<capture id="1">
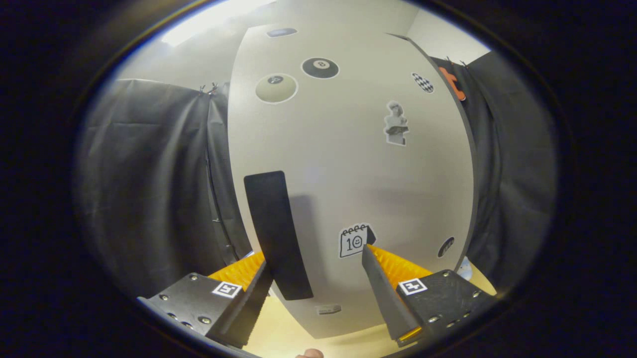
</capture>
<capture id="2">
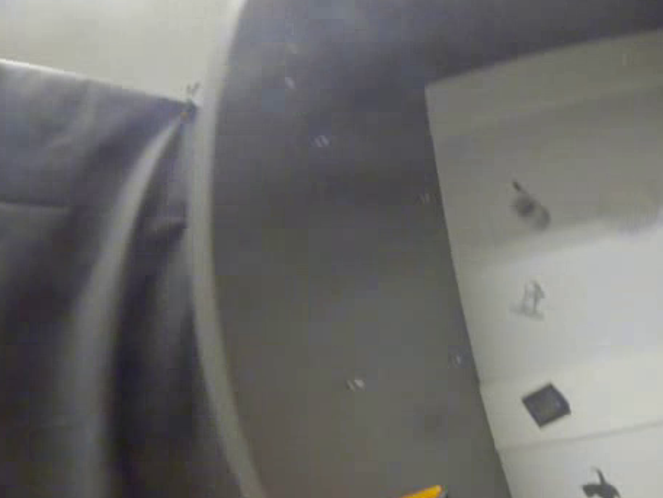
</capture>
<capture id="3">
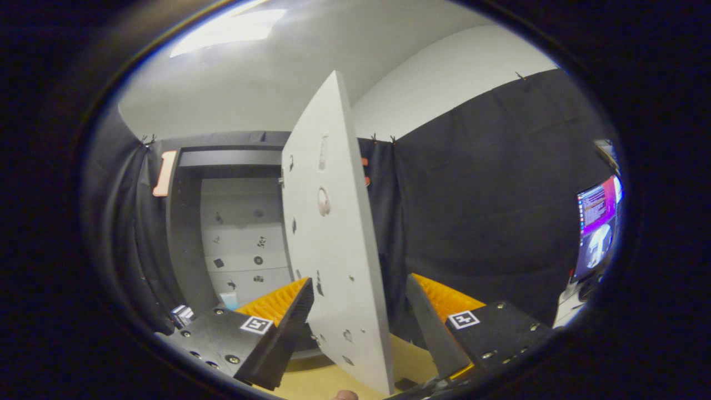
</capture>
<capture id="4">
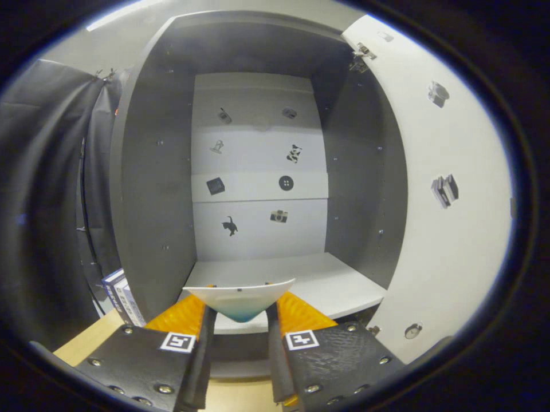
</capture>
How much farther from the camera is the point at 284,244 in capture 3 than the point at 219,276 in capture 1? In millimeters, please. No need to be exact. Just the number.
660
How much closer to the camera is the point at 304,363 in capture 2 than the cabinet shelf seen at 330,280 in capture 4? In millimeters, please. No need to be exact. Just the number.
84
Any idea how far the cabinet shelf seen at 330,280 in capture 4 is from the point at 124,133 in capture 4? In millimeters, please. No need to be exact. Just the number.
409
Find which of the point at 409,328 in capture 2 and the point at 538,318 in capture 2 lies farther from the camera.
point at 538,318 in capture 2
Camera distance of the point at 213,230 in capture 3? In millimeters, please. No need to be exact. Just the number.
570
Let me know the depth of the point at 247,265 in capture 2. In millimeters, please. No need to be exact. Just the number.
234
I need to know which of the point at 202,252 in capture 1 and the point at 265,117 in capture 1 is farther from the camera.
point at 202,252 in capture 1
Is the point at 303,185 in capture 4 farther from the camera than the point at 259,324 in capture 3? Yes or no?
Yes
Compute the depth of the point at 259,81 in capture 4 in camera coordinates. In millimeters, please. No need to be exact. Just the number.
447
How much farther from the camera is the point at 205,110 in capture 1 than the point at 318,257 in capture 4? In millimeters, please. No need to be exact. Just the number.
181
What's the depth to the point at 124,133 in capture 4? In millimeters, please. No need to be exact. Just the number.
131
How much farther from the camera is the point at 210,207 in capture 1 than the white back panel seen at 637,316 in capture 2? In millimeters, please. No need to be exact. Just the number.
366
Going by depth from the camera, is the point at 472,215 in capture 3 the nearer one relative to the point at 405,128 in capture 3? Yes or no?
Yes
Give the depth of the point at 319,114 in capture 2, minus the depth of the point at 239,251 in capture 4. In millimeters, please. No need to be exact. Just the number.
-129
